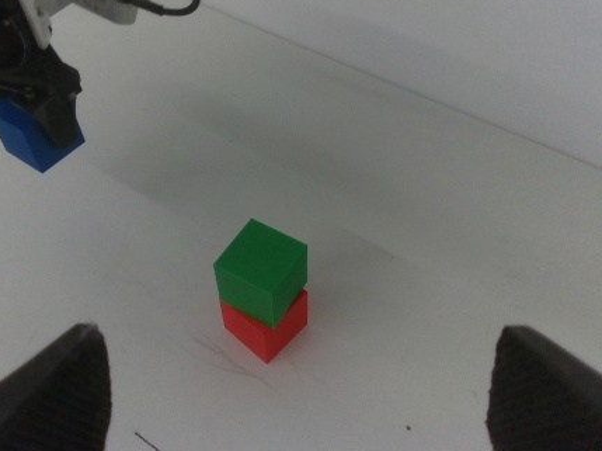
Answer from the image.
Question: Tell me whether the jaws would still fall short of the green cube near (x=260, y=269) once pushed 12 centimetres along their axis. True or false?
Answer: true

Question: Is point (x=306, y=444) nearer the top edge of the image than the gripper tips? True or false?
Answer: false

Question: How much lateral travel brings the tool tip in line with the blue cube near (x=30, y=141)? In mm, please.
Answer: left 191 millimetres

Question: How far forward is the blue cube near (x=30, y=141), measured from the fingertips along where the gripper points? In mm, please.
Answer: about 376 millimetres

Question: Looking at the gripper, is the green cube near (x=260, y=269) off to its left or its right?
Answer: left

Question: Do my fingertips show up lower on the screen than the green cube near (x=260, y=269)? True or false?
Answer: true

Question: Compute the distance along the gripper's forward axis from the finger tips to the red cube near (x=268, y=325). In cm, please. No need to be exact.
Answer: about 32 centimetres

